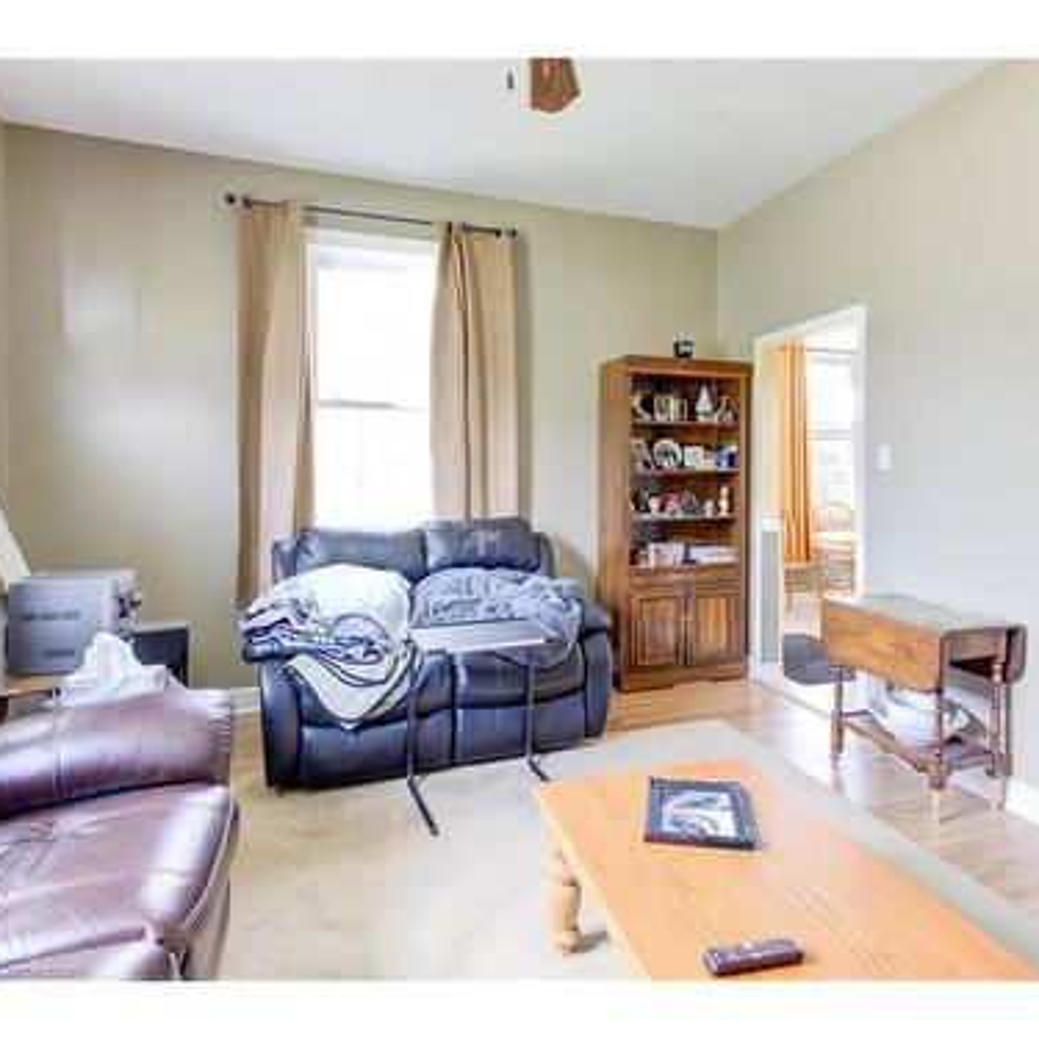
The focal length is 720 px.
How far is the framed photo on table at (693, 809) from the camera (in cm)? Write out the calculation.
Edges: (645, 809), (752, 816)
Actual span parallel to the image plane ≈ 24.7 cm
Span in pixels = √((752 − 645)² + (816 − 809)²) = 107 px
Distance = focal length × actual span ÷ span in pixels = 720 × 24.7 ÷ 107 = 166.2 cm
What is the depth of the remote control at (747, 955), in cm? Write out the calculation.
Edges: (703, 964), (802, 949)
Actual span parallel to the image plane ≈ 16.3 cm
Span in pixels = √((802 − 703)² + (964 − 949)²) = 100 px
Distance = focal length × actual span ÷ span in pixels = 720 × 16.3 ÷ 100 = 117.4 cm
